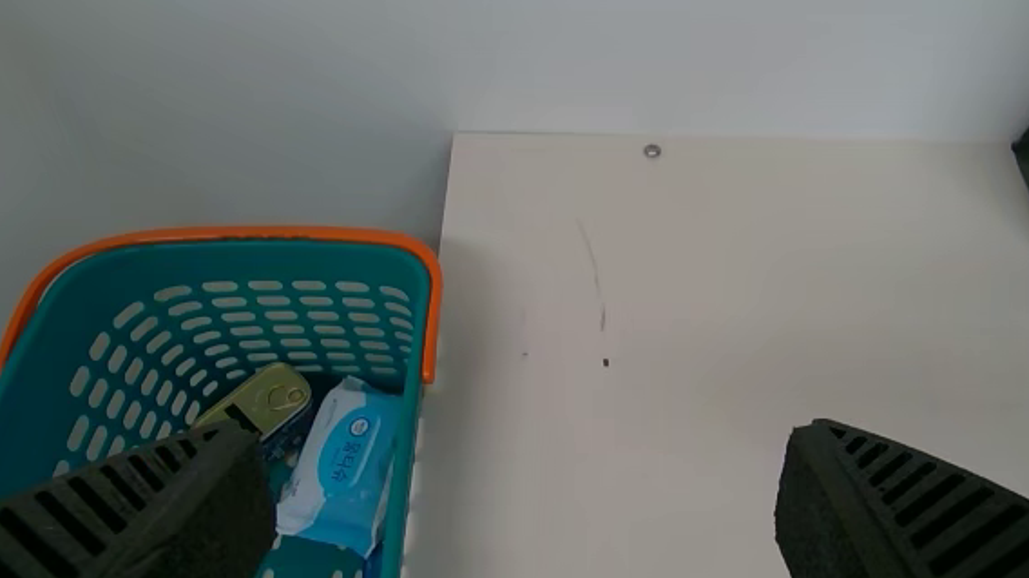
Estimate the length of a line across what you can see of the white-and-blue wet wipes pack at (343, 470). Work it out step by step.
True size ≈ 13.1 cm
Endpoints: (320, 540), (371, 387)
Size in pixels = √((371 - 320)² + (540 - 387)²) = 161 px
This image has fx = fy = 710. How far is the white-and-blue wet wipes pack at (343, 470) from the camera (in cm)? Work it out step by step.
Distance = focal length × true size / size in pixels = 710 × 13.1 / 161 = 57.8 cm
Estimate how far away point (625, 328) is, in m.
0.521
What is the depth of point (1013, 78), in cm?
56.0
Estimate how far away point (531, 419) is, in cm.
48.7
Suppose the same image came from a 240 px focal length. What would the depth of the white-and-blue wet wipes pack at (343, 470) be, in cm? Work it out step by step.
Distance = focal length × true size / size in pixels = 240 × 13.1 / 161 = 19.5 cm
